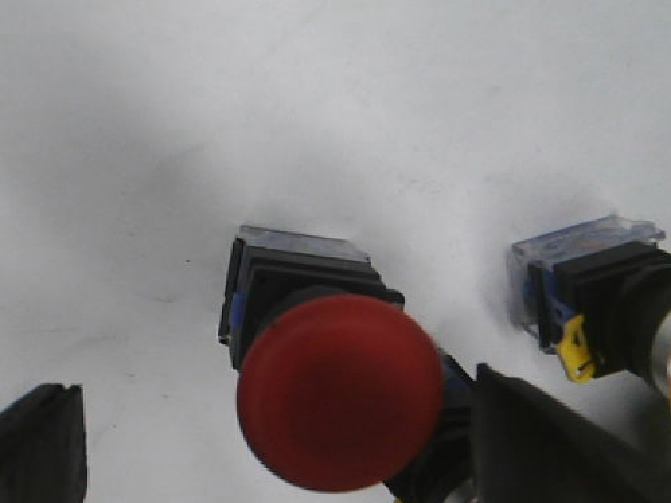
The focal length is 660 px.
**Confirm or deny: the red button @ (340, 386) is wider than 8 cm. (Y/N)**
N

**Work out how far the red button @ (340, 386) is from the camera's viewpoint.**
Depth: 11.9 cm.

